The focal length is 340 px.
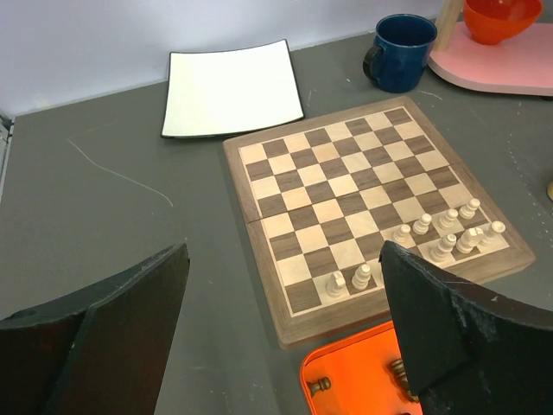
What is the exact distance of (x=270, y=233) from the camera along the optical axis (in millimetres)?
389

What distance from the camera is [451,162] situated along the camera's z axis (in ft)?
1.412

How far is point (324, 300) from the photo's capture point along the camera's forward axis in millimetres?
344

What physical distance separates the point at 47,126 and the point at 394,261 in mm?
621

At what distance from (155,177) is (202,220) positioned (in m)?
0.105

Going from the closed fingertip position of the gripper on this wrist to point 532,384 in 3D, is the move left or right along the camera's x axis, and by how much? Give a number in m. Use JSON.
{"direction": "right", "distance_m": 0.044}

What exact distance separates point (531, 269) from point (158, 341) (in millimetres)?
415

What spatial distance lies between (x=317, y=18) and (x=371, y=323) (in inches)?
21.79

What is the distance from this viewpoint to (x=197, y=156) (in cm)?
49.4

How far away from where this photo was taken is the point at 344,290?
1.143ft

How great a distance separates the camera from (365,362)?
1.078 ft

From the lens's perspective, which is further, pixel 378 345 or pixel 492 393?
pixel 378 345

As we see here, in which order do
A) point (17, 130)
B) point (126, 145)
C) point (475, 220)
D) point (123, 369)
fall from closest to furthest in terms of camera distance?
point (123, 369), point (475, 220), point (126, 145), point (17, 130)

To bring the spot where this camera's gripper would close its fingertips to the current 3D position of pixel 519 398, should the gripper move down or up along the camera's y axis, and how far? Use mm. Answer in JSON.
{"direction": "down", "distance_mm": 17}

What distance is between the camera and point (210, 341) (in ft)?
1.155

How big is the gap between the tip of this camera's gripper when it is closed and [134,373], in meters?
0.074

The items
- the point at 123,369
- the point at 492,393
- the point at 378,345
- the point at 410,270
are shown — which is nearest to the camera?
the point at 492,393

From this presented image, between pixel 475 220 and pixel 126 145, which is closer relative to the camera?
pixel 475 220

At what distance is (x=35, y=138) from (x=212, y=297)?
41.3 cm

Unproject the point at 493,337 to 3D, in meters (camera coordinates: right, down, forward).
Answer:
(0.043, 0.026, 0.068)

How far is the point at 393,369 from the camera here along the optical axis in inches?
12.53

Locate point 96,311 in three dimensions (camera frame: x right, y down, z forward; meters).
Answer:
(-0.044, 0.024, 0.079)

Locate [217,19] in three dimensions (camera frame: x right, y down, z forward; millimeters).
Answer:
(-110, -325, 577)

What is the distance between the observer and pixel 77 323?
0.235 ft

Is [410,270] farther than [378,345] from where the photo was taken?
No

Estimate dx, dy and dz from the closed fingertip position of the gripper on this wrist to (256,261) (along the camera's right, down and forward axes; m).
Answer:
(-0.028, 0.040, 0.222)

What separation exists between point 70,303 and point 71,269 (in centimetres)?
38.5
